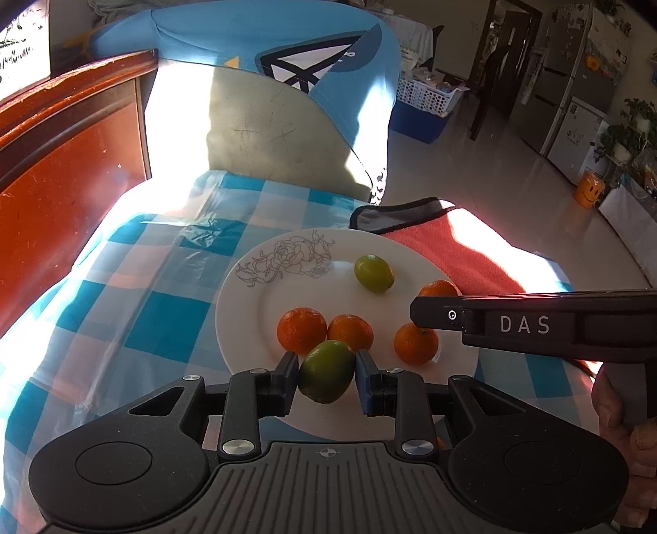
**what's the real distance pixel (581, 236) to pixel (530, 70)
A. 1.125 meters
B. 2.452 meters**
B. 2.452 meters

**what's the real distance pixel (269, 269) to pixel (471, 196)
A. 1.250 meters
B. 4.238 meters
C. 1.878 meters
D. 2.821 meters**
A. 1.250 meters

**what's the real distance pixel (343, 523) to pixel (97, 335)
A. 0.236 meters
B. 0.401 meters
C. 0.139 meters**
A. 0.236 meters

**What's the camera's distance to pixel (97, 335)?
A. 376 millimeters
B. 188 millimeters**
B. 188 millimeters

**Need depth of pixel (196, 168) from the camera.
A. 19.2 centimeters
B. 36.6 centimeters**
B. 36.6 centimeters

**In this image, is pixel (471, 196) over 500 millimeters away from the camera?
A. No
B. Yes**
B. Yes

